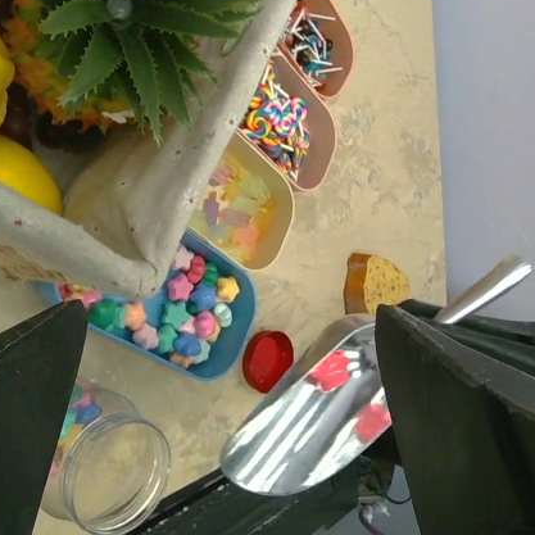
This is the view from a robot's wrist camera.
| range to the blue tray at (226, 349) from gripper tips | 31.3 centimeters |
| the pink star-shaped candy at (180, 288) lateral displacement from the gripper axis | left by 5.5 centimeters |
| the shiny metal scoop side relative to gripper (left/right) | right |
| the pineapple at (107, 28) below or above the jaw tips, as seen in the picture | above |
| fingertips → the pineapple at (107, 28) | 12.2 centimeters |
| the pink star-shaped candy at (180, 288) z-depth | 42.7 centimeters |
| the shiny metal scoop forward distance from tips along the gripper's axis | 1.0 centimeters |
